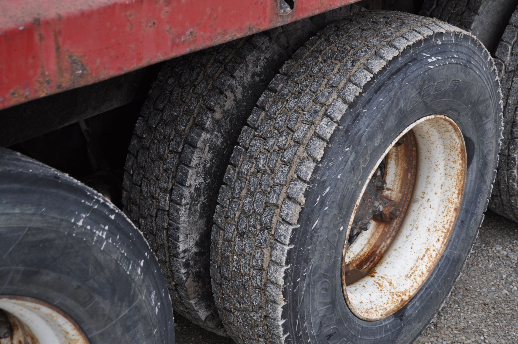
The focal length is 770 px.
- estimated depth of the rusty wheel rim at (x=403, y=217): 2.1 m
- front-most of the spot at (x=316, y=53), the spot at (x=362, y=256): The spot at (x=316, y=53)
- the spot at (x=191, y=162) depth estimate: 1.7 m
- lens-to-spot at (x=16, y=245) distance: 1.3 m
